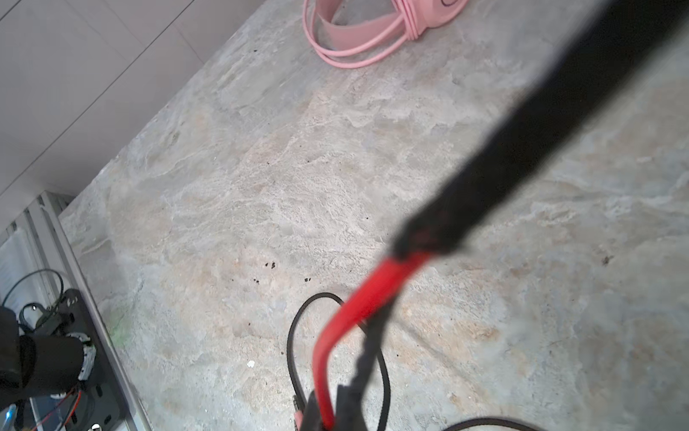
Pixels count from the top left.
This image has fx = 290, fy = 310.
Does point (44, 34) appear closer to the camera than point (575, 367) in this picture? Yes or no? -> no
Distance of point (175, 315) from the lens? -> 33.8 cm
I need to know which of point (219, 414) and point (34, 280) is farther from the camera. -> point (34, 280)
how far away is point (281, 122) from the camera in this shot -> 41.2 cm
depth of point (115, 374) -> 32.5 cm
How far apart are point (34, 280) and point (575, 367) in real space, point to point? -> 67.8 cm
How far would I have to move to get from point (281, 122) to point (44, 34) in a straight line? -> 34.2 cm
